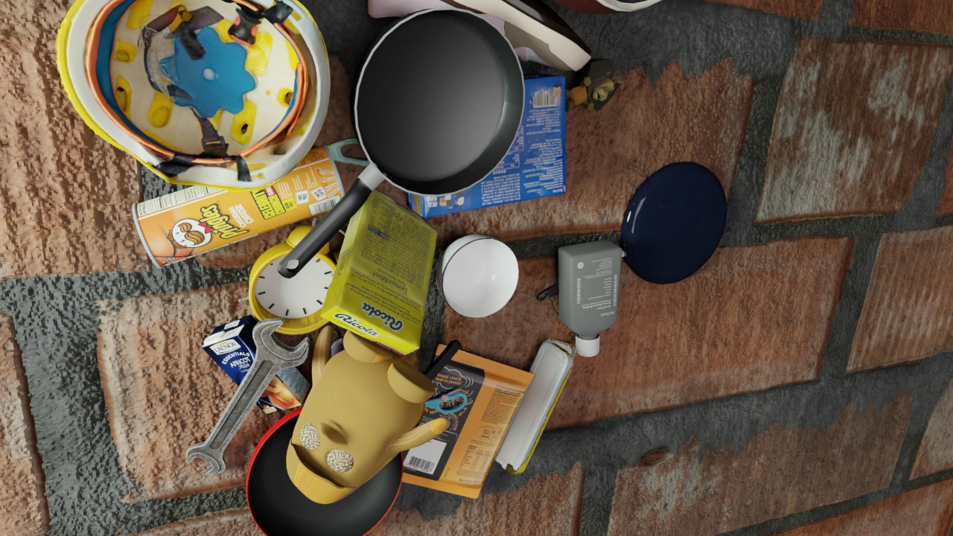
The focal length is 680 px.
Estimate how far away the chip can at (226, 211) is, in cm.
76.7
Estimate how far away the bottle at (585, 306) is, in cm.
102.3
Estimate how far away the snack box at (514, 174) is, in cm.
87.1
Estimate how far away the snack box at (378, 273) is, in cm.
83.7
